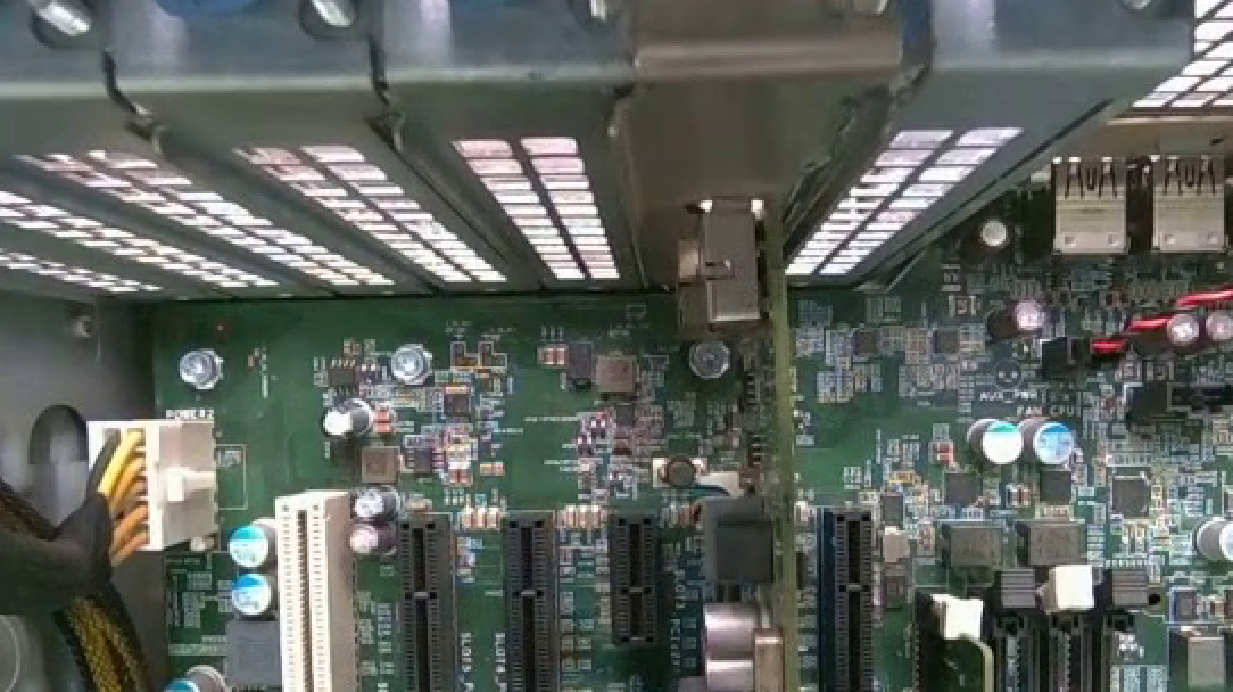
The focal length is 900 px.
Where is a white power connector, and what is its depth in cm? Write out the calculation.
Location: (180, 470)
Endpoints: (151, 419), (156, 549)
Size in the image = √((156 − 151)² + (549 − 419)²) = 130 px
Real size ≈ 2.3 cm
Distance from the camera = focal length × real size ÷ size in the image = 900 × 2.3 ÷ 130 = 15.9 cm
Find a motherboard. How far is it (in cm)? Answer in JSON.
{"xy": [1095, 572], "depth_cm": 16.6}
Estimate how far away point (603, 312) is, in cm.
17.8
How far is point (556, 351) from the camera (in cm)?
17.8
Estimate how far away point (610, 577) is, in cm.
17.5
